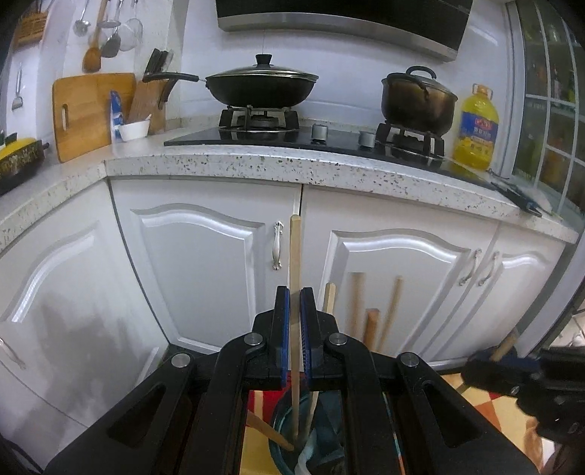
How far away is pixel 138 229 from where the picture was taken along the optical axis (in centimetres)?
47.7

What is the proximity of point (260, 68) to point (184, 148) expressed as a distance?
11.86 inches

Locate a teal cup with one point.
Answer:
(281, 452)

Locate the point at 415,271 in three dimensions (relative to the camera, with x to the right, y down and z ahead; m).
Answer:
(0.269, 0.074, 0.453)

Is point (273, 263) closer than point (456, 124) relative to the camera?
Yes

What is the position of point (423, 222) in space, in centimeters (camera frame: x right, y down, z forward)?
(24.9, -2.8, 39.1)

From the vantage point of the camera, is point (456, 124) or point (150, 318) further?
point (456, 124)

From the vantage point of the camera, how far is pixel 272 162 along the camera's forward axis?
346 mm

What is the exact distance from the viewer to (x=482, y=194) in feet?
1.070

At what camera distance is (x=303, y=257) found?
1.522 ft

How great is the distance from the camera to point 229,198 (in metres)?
0.409

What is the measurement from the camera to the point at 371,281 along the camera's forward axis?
47.8 centimetres

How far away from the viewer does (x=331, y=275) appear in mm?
482

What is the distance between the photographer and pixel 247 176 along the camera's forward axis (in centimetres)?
36.3

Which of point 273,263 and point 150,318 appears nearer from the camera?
point 273,263

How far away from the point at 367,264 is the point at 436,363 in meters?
0.605

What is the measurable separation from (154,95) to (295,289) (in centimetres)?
85.5

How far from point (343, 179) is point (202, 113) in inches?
32.14
